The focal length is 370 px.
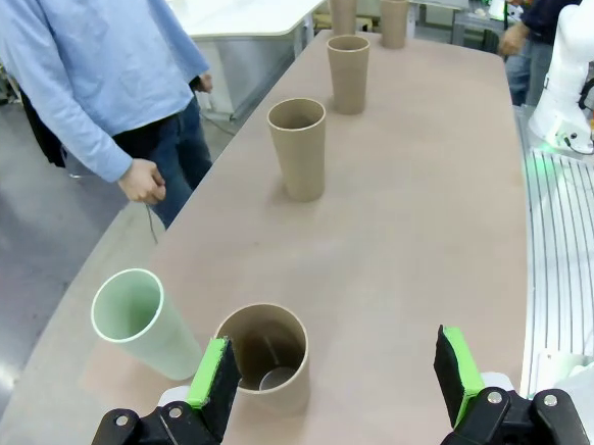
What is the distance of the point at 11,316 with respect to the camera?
1.618 metres

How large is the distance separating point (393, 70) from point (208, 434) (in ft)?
3.314

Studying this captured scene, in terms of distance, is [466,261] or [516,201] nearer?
[466,261]

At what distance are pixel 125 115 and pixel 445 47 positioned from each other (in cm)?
95.1

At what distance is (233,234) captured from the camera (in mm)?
608

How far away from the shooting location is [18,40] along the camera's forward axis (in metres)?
0.472

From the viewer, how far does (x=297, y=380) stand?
0.988ft

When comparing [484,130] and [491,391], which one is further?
[484,130]

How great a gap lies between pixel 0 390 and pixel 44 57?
176.6 cm

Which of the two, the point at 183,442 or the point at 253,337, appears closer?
the point at 183,442

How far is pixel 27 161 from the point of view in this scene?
2.635 meters

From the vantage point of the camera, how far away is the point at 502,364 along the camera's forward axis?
1.346ft

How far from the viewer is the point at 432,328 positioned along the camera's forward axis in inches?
18.14

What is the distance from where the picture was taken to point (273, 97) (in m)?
0.886

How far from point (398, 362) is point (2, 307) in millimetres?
2270

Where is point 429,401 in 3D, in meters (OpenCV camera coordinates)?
(0.163, 0.219, 0.397)

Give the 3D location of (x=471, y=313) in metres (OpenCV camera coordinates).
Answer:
(0.244, 0.126, 0.467)

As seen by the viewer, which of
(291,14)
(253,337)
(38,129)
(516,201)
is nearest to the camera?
(253,337)

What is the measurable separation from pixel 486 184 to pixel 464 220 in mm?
111

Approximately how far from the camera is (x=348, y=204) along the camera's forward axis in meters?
0.622

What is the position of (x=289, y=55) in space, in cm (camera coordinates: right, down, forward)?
(-6.9, -140.8, 289.9)

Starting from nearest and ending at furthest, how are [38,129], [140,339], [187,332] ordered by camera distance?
[140,339] < [187,332] < [38,129]

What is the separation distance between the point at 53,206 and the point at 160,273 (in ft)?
7.109
